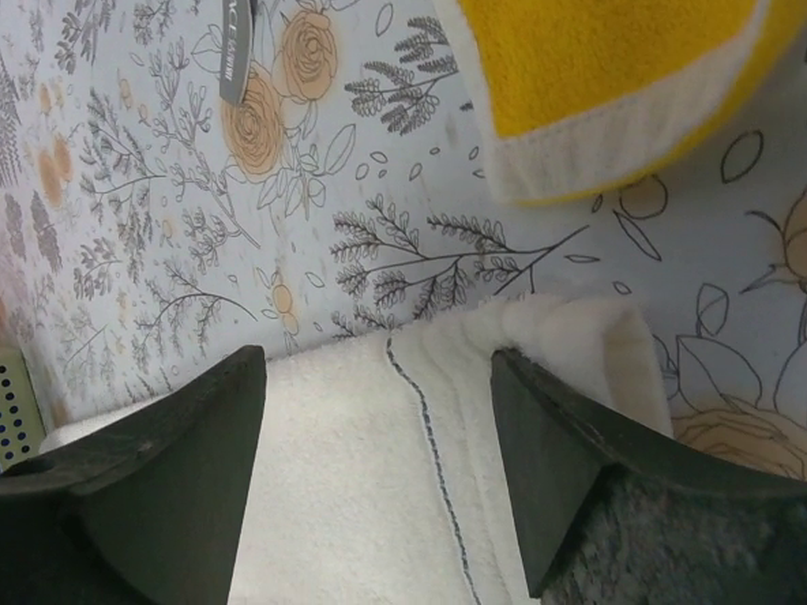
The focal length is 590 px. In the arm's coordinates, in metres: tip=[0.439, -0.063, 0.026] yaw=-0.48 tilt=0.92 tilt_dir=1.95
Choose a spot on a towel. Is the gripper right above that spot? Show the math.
Towel: pixel (619, 45)
Where the gripper would land: (437, 328)
Gap right in the image ≈ 0.044 m
Gap up in the image ≈ 0.071 m
Image right, in the arm's axes = (cos(yaw), sin(yaw)) = (cos(-0.48), sin(-0.48)) = (0.887, -0.462)
Image up, in the arm's axes = (-sin(yaw), cos(yaw)) = (0.462, 0.887)
Move = gap right × image right + gap up × image up = 0.044 × (0.887, -0.462) + 0.071 × (0.462, 0.887) = (0.072, 0.043) m
New position = tip + move = (0.439, -0.063) + (0.072, 0.043) = (0.511, -0.020) m
Length of the move = √(0.072² + 0.043²) = 0.084 m
Lined up (within 0.02 m)? 0.084 ≥ 0.02, so no
